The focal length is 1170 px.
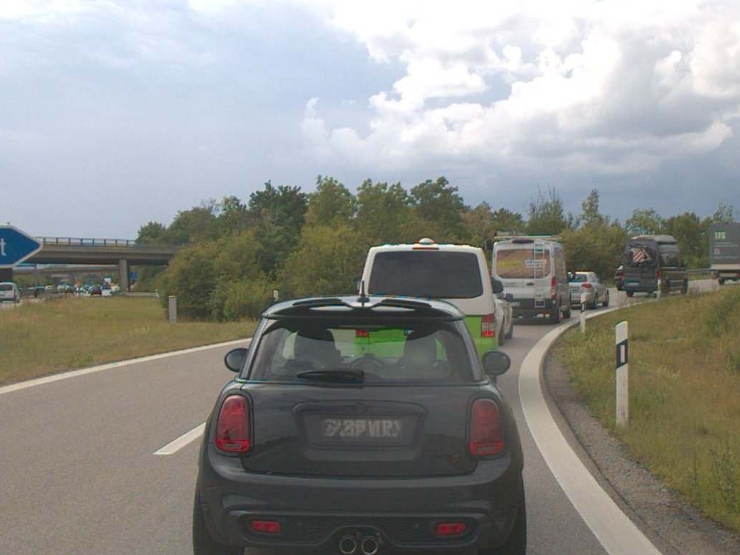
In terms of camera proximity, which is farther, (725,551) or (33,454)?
(33,454)

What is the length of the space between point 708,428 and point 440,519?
722 cm

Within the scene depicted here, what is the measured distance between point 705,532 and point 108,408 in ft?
26.3

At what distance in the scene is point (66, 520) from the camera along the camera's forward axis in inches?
293

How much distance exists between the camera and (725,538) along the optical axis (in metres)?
7.44

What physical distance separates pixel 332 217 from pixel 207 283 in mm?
15355

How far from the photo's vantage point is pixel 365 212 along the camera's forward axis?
74.8m

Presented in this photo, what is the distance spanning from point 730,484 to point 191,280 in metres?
53.5

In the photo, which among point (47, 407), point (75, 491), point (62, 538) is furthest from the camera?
point (47, 407)

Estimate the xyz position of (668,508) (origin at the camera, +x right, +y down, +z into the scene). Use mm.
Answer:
(2155, 1588, 8420)

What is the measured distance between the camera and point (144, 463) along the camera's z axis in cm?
980

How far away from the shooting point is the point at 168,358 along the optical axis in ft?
71.0

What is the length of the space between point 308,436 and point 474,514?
88cm

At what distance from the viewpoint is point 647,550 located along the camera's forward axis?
671cm

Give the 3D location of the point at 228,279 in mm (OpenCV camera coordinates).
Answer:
(-7423, 77, 61180)

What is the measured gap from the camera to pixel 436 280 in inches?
673

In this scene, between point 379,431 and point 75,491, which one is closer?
point 379,431

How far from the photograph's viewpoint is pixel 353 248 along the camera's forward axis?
59072 millimetres

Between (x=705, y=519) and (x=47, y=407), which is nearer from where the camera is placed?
(x=705, y=519)

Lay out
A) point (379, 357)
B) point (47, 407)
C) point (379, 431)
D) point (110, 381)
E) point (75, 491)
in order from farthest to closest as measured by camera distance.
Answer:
point (110, 381) > point (47, 407) > point (75, 491) > point (379, 357) > point (379, 431)

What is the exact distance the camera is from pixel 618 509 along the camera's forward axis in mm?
7878

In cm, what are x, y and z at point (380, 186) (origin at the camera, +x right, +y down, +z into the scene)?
(66, -557, 7431)

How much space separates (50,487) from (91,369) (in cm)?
1040
